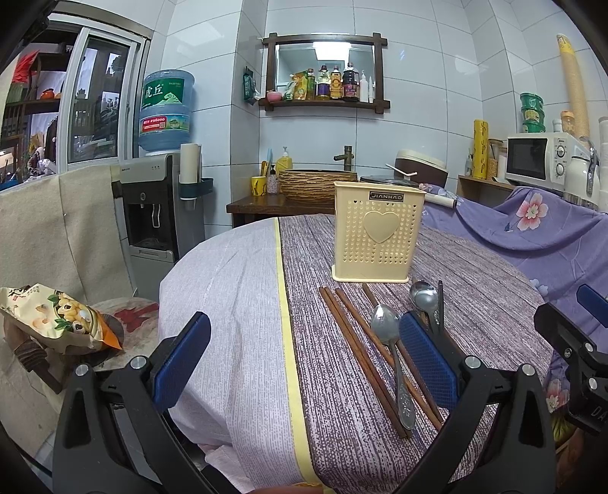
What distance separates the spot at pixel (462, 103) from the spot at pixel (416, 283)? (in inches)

Roughly 59.1 in in a straight line.

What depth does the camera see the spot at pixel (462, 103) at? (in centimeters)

Somewhere near 104.2 cm.

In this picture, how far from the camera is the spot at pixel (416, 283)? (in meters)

Roughly 0.303 m from the viewpoint.

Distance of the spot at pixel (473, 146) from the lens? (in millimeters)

That's 1028 mm.

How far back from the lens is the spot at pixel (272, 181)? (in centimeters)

About 126.8 cm from the camera.

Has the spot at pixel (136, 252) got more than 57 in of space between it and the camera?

nope

